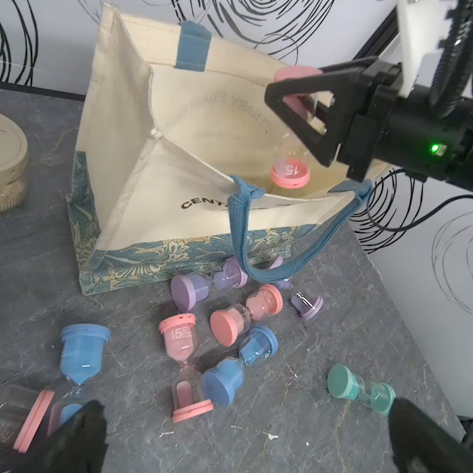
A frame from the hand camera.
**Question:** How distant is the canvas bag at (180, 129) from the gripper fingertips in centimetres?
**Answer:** 31.8

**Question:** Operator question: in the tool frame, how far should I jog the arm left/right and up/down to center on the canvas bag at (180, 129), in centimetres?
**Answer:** 7.6 to the left and 3.1 up

